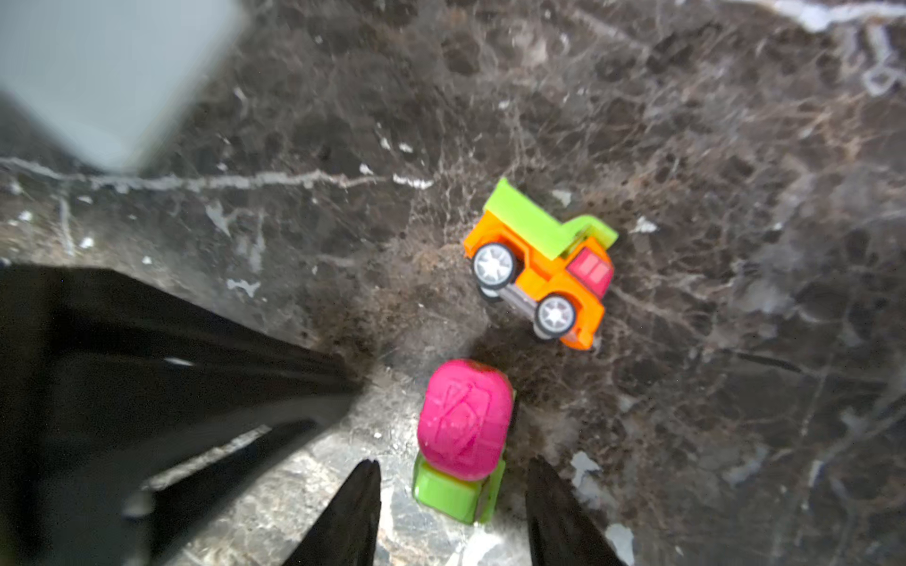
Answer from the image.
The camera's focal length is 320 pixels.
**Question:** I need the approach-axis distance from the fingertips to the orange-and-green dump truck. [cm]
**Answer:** 2.3 cm.

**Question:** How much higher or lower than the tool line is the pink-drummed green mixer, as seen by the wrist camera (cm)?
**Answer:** 2.0 cm up.

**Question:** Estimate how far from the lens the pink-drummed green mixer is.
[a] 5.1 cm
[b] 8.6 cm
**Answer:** b

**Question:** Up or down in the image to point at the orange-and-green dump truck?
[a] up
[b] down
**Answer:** a

